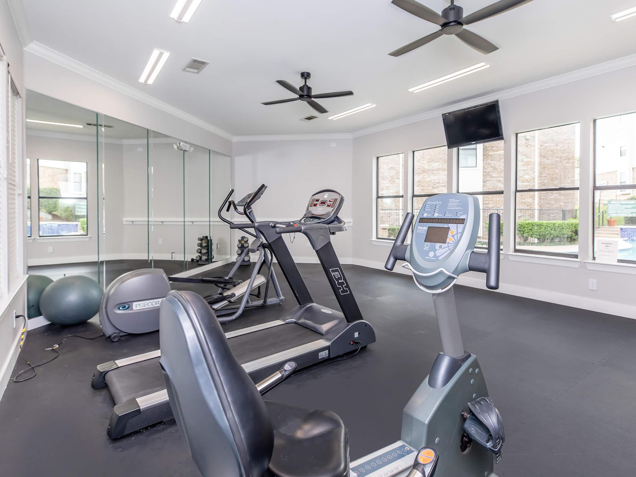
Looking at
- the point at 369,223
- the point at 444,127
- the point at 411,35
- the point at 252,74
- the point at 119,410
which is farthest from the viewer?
the point at 369,223

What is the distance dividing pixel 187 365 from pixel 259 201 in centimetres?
767

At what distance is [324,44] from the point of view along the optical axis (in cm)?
368

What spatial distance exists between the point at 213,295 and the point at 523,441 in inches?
127

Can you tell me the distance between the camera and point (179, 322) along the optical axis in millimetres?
704

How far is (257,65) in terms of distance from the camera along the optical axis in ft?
13.7

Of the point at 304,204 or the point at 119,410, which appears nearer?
the point at 119,410

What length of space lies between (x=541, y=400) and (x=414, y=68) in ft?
12.1

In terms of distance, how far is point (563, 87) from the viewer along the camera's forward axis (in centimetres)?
461

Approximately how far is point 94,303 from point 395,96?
4.77 m

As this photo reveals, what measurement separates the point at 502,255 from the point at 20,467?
219 inches

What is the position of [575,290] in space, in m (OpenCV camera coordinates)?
(3.23, 0.65, 4.51)

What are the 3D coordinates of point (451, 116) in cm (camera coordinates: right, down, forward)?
(210, -192, 562)

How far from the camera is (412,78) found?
463cm

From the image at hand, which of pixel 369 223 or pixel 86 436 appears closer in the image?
pixel 86 436

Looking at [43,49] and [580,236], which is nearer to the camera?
[43,49]

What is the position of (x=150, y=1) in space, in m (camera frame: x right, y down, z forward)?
(-1.38, -1.95, 2.92)

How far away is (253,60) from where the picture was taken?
4.06m

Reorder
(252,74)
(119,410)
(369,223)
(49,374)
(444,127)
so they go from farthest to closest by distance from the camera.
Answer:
(369,223)
(444,127)
(252,74)
(49,374)
(119,410)

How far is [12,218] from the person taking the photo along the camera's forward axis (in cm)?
308

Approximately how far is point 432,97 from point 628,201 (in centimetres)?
281

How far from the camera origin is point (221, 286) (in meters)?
4.66

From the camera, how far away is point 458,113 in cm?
553
